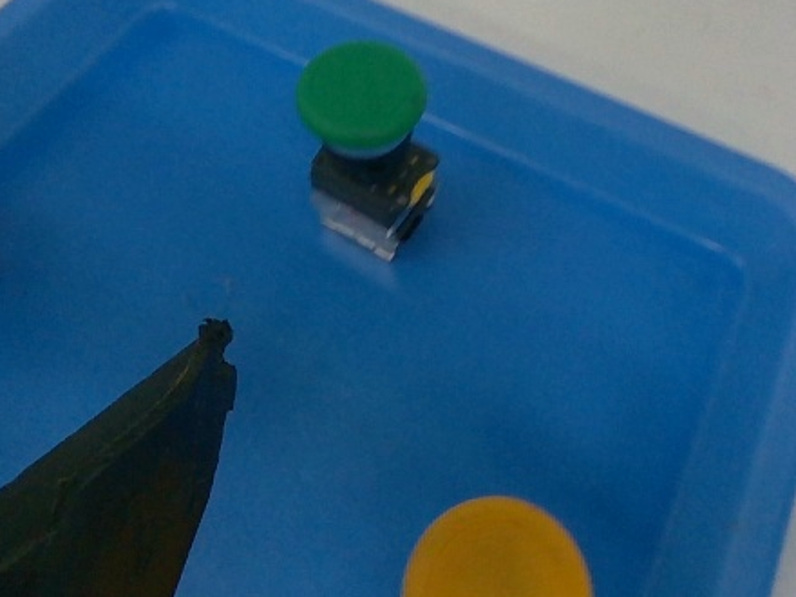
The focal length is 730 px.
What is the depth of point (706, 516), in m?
0.211
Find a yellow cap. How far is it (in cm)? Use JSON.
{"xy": [498, 563], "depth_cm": 14.9}
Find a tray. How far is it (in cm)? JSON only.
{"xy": [596, 292], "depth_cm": 26.6}
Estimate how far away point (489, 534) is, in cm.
15.1
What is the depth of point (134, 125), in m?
0.299
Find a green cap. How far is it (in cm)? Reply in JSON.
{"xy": [359, 93], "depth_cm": 21.5}
